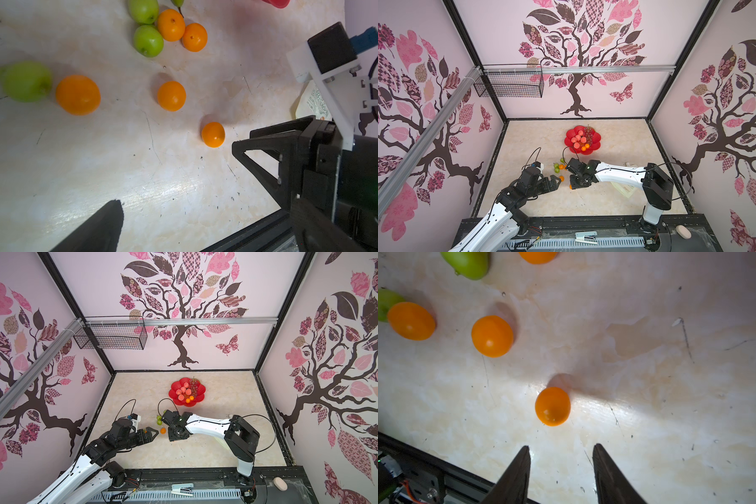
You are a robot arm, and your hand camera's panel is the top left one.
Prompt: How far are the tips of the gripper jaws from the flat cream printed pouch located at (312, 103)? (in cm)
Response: about 42 cm

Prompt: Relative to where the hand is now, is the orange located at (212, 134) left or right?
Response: right

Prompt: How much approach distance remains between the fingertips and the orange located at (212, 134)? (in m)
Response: about 0.14 m

